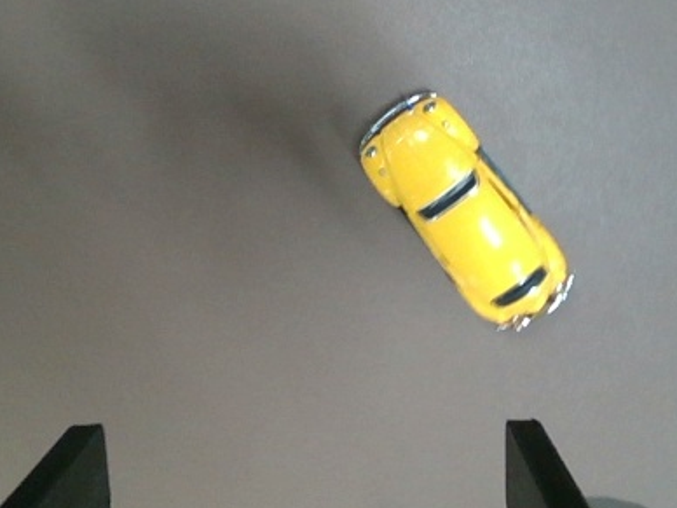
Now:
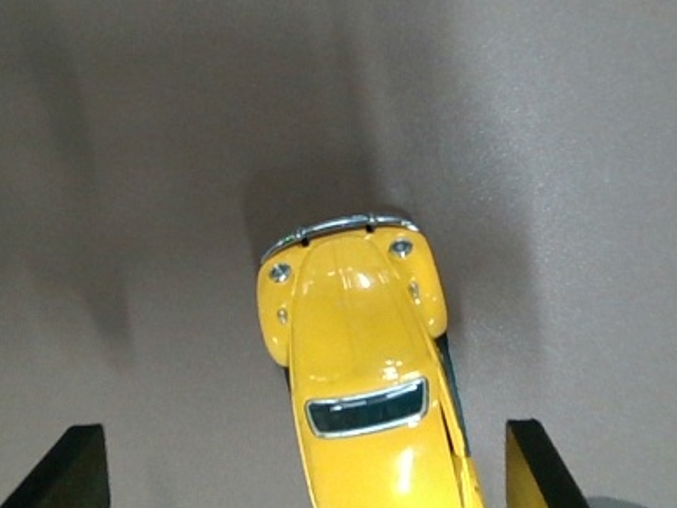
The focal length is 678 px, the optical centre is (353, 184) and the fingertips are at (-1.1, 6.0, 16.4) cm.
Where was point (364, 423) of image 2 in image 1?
[448, 204]
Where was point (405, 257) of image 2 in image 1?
[434, 110]
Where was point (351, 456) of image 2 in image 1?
[450, 225]
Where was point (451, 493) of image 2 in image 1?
[518, 226]
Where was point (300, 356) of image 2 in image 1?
[402, 189]
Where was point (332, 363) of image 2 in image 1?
[421, 185]
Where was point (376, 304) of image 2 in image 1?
[431, 144]
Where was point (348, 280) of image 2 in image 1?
[410, 139]
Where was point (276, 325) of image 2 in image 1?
[382, 180]
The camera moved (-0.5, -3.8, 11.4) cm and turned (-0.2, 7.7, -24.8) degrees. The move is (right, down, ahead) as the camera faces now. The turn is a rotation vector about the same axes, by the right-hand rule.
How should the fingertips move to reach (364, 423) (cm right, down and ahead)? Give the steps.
In image 1: (448, 204)
Lens distortion: small
Without the rotation = (448, 204) rotated by (0.2, -7.7, 24.8) degrees = (343, 220)
Shift in y = 220 - 423 = -203 px
Pixels from centre = 220 - 184 = 36 px
Depth = (focal length * move down - pixels from centre * move ahead) / shift = (678 * (-3.8) - 36 * 11.4) / (-203) = (-2576.4 - 410.4) / (-203) = -2986.8 / (-203) = 14.7 cm
Right of the camera = (x - centre x) * depth / focal length = (364 - 353) * 14.7 / 678 = 0.2 cm
Down from the camera = (y - centre y) * depth / focal length = (423 - 184) * 14.7 / 678 = 5.2 cm
From the fingertips = (right, down, depth) - fingertips = (0.2, 5.2, 14.7) - (-1.1, 6.0, 16.4) = (1.3, -0.8, -1.7) cm
Between the fingers? yes
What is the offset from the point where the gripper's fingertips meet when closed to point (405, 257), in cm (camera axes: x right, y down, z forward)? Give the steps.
In image 1: (434, 110)
Lens distortion: small
Without the rotation = (434, 110) rotated by (0.2, -7.7, 24.8) degrees = (369, 130)
Shift in y = 130 - 257 = -127 px
Pixels from centre = 130 - 184 = -54 px
Depth = (focal length * move down - pixels from centre * move ahead) / shift = (678 * (-3.8) - (-54) * 11.4) / (-127) = (-2576.4 - (-615.6)) / (-127) = -1960.8 / (-127) = 15.4 cm
Right of the camera = (x - centre x) * depth / focal length = (405 - 353) * 15.4 / 678 = 1.2 cm
Down from the camera = (y - centre y) * depth / focal length = (257 - 184) * 15.4 / 678 = 1.7 cm
From the fingertips = (right, down, depth) - fingertips = (1.2, 1.7, 15.4) - (-1.1, 6.0, 16.4) = (2.3, -4.3, -1.0) cm
Between the fingers? no
